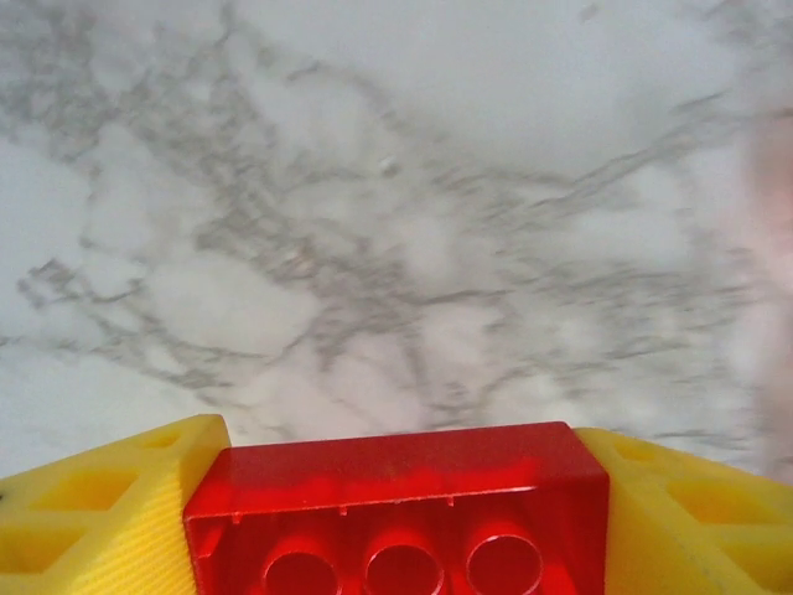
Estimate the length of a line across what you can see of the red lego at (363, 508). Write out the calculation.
Real size: about 6.3 cm
Endpoints: (186, 508), (607, 508)
Size in pixels = 607 - 186 = 421 px
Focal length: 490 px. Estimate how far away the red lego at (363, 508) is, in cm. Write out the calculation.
Depth = focal length * real size / size in pixels = 490 * 6.3 / 421 = 7.3 cm
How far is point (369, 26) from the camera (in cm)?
11.2
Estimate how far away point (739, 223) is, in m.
0.128
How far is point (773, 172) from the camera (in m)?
0.128
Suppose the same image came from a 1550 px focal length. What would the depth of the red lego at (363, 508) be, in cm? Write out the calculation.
Depth = focal length * real size / size in pixels = 1550 * 6.3 / 421 = 23.2 cm
